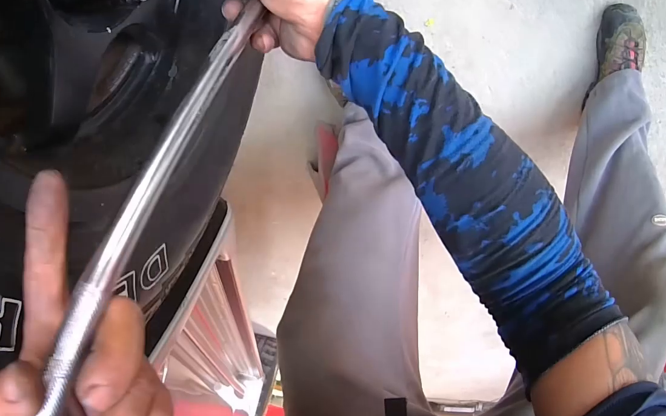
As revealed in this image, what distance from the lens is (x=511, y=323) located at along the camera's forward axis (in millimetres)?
247

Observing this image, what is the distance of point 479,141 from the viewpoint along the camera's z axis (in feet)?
0.742

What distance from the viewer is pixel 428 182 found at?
25.3 centimetres

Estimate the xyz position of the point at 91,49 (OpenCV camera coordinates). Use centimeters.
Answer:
(-19.0, -12.8, 23.4)

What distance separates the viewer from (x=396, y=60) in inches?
8.70

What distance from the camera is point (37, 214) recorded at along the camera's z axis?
12.4 centimetres

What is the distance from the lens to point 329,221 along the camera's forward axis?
0.563 meters

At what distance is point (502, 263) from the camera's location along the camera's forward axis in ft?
0.794

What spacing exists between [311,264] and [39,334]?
0.406 meters

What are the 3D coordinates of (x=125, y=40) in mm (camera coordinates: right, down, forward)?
(-240, -201, 359)

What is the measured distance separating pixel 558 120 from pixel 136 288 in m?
0.826

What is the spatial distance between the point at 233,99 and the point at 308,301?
266mm

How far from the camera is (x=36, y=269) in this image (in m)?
0.127

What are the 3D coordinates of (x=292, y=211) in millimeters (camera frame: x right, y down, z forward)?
(-120, 9, 1092)

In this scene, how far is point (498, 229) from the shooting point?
233 mm
